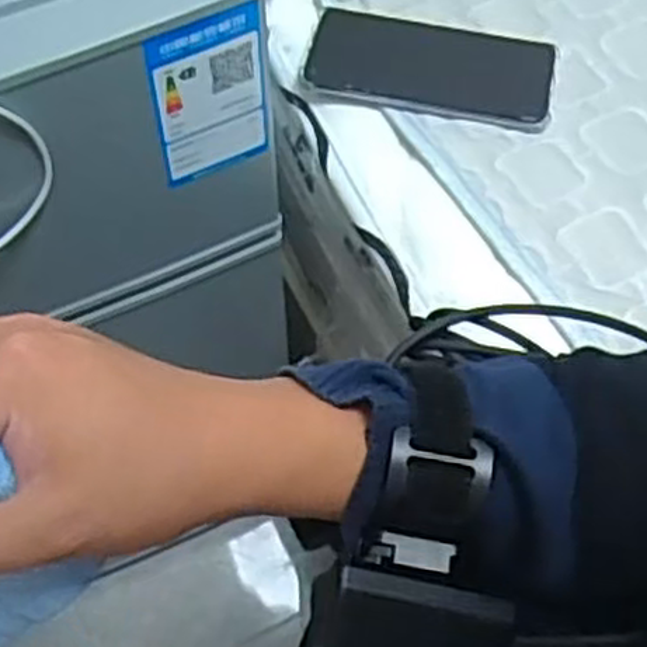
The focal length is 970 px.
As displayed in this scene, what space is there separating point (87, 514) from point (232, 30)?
0.305 metres

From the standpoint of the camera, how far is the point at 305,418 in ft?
1.107

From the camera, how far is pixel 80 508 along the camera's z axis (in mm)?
307

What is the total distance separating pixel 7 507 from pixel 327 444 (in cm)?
10.8

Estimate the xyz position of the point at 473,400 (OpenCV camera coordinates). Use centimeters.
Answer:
(5.2, 2.7, 34.8)

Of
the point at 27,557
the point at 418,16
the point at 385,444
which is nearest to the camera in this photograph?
the point at 27,557

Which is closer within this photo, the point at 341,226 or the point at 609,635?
the point at 609,635

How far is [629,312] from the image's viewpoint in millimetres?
586

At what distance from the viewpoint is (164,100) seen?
0.530m

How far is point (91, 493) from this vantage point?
307mm

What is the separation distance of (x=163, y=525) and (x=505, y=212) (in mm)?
364

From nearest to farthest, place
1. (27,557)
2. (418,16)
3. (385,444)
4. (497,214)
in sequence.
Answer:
1. (27,557)
2. (385,444)
3. (497,214)
4. (418,16)

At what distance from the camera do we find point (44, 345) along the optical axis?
313mm

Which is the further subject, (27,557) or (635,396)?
(635,396)

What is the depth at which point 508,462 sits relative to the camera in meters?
0.340

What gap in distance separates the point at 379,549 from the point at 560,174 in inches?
13.82

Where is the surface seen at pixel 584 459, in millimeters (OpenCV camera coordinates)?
(90, 48, 348)

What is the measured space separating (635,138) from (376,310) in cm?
20.0

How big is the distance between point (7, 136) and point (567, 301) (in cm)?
33.4

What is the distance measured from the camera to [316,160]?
26.00 inches

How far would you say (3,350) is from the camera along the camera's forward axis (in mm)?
305

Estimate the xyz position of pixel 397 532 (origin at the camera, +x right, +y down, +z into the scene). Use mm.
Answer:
(26, 75, 351)

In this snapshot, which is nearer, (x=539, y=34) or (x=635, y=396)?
(x=635, y=396)
